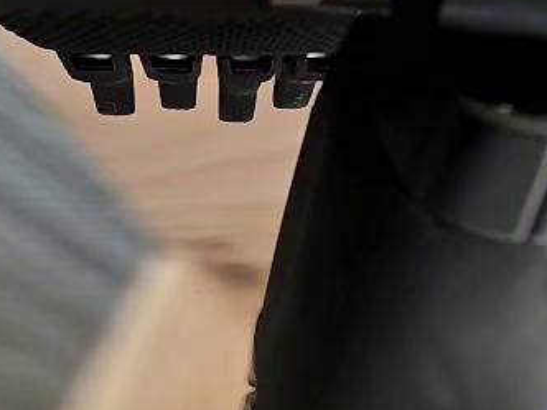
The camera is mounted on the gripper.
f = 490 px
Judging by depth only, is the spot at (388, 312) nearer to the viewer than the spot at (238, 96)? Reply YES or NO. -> YES
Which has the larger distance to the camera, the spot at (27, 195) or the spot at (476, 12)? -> Probably the spot at (27, 195).
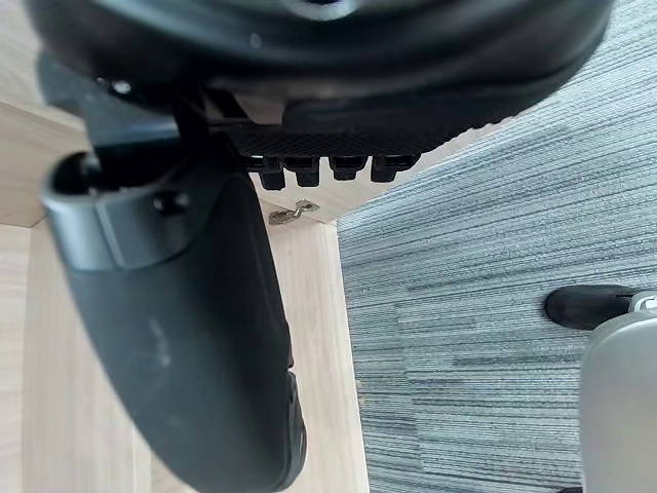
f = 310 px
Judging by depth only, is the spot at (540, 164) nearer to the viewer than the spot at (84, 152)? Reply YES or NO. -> NO
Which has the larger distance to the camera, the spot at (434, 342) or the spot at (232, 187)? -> Probably the spot at (434, 342).
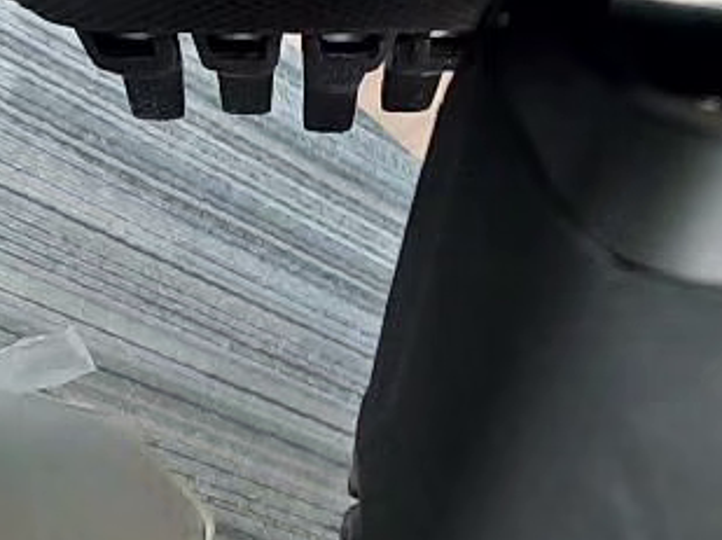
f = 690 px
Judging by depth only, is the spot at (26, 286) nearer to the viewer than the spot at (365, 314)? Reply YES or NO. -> YES
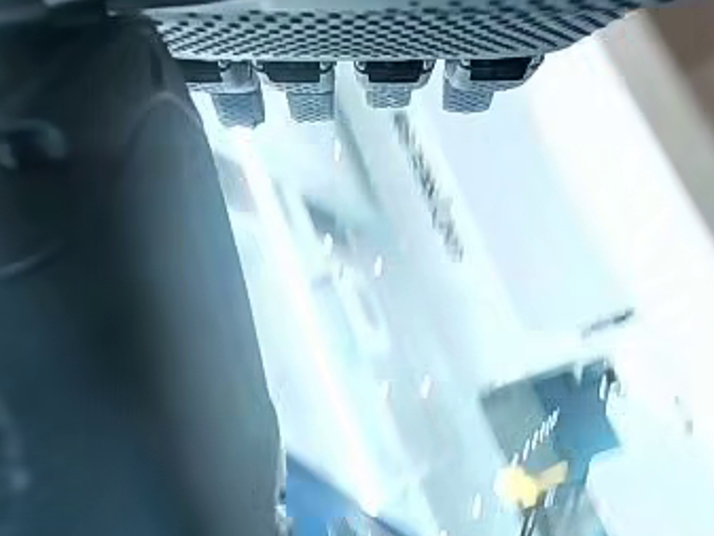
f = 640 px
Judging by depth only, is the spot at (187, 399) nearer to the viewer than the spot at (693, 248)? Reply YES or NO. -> YES
